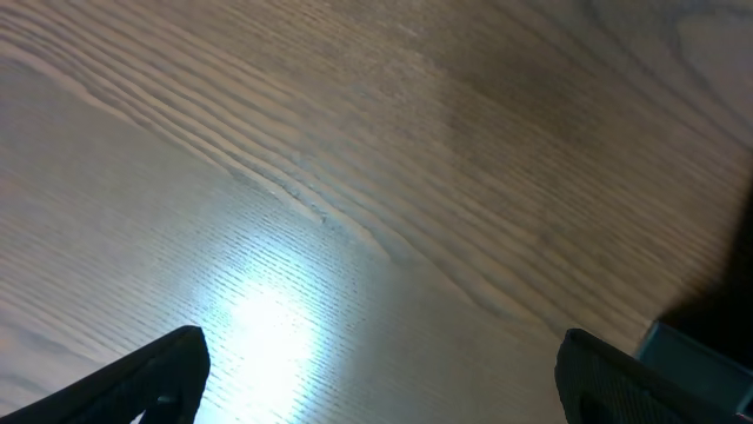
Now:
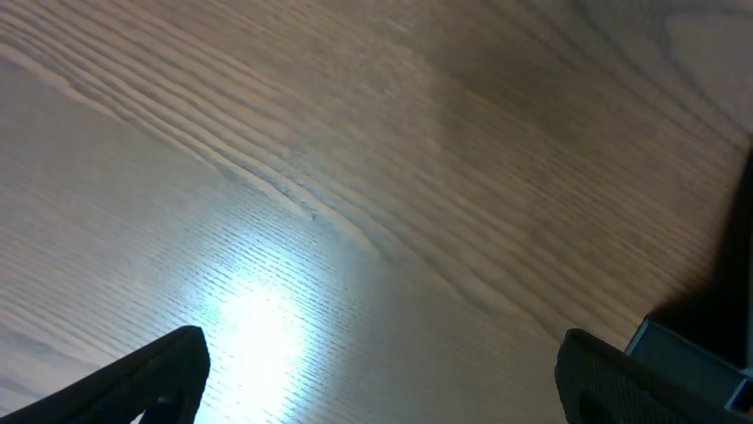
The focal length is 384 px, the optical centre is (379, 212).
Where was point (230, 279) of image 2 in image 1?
[240, 282]
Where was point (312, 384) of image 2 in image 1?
[321, 387]
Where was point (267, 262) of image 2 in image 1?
[277, 264]
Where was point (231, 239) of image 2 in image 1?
[242, 242]
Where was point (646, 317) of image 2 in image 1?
[656, 321]
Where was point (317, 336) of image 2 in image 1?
[326, 338]
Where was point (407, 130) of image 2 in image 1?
[417, 134]
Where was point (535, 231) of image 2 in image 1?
[546, 235]
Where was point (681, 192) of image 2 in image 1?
[694, 196]
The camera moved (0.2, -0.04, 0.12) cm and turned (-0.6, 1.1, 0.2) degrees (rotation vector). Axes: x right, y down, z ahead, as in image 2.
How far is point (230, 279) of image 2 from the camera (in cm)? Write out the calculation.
Match in image 1: (240, 282)
Lens distortion: small
Corrected for the turn = (240, 282) rotated by (0.6, -1.1, -0.2) degrees = (232, 279)
Parallax in x = 232 - 230 = 2 px, too small to triangulate
Estimated depth ≈ 29.8 cm
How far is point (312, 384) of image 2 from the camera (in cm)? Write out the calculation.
Match in image 1: (321, 387)
Lens distortion: small
Corrected for the turn = (321, 387) rotated by (0.6, -1.1, -0.2) degrees = (314, 383)
Parallax in x = 314 - 312 = 2 px, too small to triangulate
Estimated depth ≈ 30.7 cm
